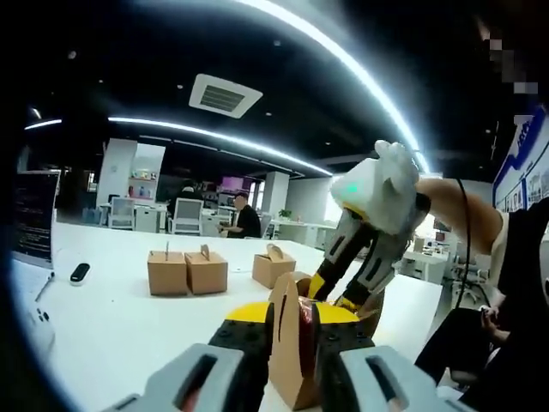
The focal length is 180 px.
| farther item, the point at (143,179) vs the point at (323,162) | the point at (323,162) |
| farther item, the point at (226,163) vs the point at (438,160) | the point at (226,163) |
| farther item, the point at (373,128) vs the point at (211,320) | the point at (373,128) |
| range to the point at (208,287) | 0.40 m |
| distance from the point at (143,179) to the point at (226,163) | 2.94 m |
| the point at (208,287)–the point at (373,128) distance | 3.25 m |
